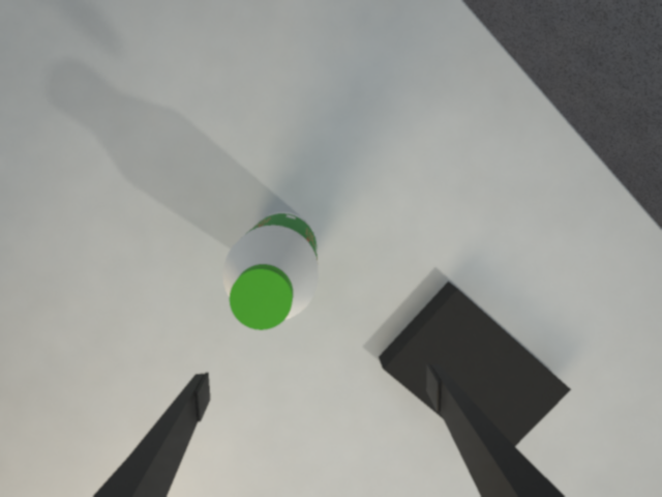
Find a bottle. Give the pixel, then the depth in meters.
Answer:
[266, 283], 0.218 meters

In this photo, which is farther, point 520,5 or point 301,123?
point 520,5

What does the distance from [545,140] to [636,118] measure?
60.4 centimetres

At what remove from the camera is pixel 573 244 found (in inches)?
15.80

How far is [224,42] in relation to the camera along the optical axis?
0.36m

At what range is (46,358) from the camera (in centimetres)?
39.9

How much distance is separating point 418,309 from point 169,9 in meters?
0.32

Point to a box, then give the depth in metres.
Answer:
(474,363), 0.387 metres

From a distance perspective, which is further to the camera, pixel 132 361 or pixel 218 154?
pixel 132 361

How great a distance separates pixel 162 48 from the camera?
1.191 feet

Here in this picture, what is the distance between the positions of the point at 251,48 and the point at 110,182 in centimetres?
15.9

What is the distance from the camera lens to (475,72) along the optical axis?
14.77 inches

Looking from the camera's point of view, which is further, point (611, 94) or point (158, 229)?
point (611, 94)

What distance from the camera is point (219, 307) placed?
0.40m

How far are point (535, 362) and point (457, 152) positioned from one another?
189mm

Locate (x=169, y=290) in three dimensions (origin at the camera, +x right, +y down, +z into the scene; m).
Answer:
(-0.139, 0.036, 0.394)

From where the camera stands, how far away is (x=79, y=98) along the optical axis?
36.7 centimetres

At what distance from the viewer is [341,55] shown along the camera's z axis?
1.211ft

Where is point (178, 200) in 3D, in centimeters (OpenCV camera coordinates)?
(-12.7, -4.0, 38.2)
